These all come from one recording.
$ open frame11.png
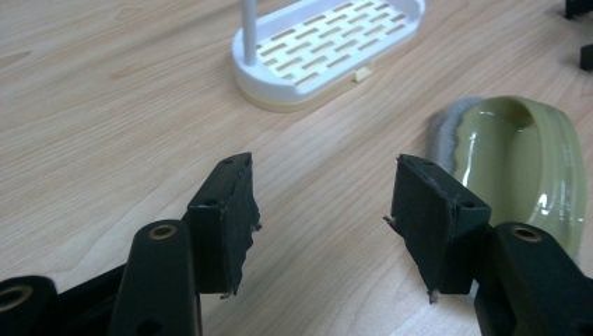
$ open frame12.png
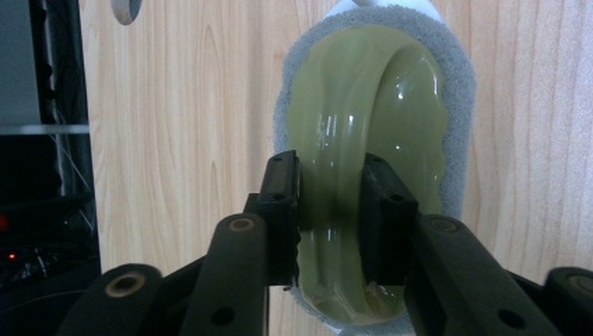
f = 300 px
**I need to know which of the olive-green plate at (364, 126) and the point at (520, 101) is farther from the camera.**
The point at (520, 101).

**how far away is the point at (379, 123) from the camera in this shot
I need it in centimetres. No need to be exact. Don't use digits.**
Ten centimetres.

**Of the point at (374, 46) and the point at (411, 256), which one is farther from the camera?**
The point at (374, 46).

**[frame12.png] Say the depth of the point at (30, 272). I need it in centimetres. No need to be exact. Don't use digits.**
One hundred thirty-three centimetres.

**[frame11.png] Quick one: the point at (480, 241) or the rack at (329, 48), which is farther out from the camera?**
The rack at (329, 48).

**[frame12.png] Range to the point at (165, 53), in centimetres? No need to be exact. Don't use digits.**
Twenty-five centimetres.

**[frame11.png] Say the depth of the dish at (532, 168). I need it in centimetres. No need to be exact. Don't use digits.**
Fifteen centimetres.

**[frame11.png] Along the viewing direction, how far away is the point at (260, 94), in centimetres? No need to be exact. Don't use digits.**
Twenty centimetres.

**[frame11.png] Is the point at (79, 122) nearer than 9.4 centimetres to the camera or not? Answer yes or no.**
No.

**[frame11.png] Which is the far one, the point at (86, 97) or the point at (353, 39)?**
The point at (353, 39).

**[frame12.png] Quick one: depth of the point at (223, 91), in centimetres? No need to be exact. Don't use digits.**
Twenty-two centimetres.

